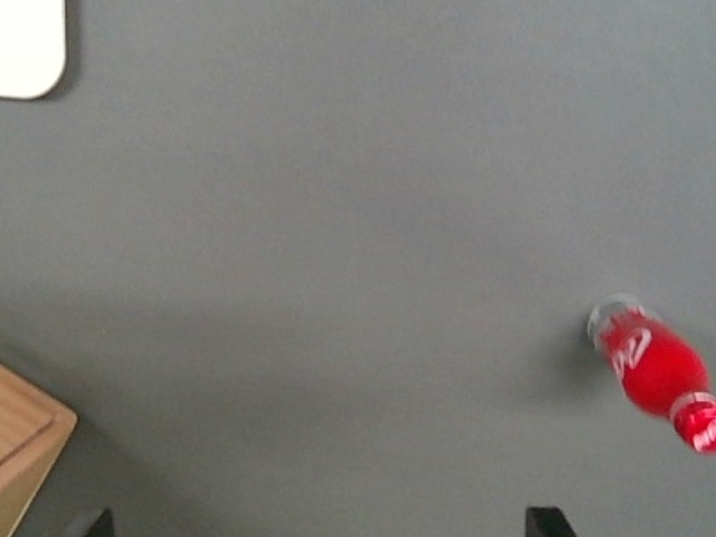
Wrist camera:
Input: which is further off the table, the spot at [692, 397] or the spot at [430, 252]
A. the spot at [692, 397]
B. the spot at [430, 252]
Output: A. the spot at [692, 397]
